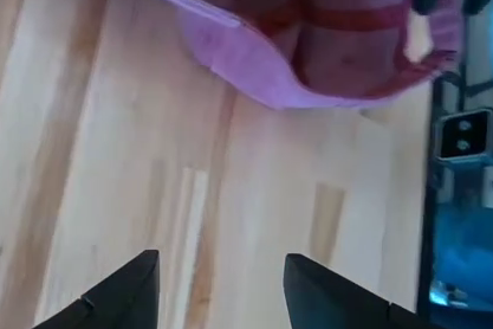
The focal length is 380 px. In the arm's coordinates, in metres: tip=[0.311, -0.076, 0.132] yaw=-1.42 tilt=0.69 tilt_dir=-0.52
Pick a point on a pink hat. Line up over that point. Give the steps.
Pink hat: at (303, 46)
Spot straight below the gripper: (112, 274)
Error right in the picture ≈ 0.132 m
Error up in the picture ≈ 0.167 m
Picture right, in the arm's axes = (cos(yaw), sin(yaw)) = (cos(-1.42), sin(-1.42)) = (0.150, -0.989)
Picture up, in the arm's axes = (-sin(yaw), cos(yaw)) = (0.989, 0.150)
Move = error right × picture right + error up × picture up = 0.132 × (0.150, -0.989) + 0.167 × (0.989, 0.150) = (0.185, -0.105) m
Goal = tip + move = (0.311, -0.076) + (0.185, -0.105) = (0.496, -0.181) m
Distance to move = √(0.185² + (-0.105)²) = 0.213 m
Already lined up (within 0.02 m)? 0.213 ≥ 0.02, so no
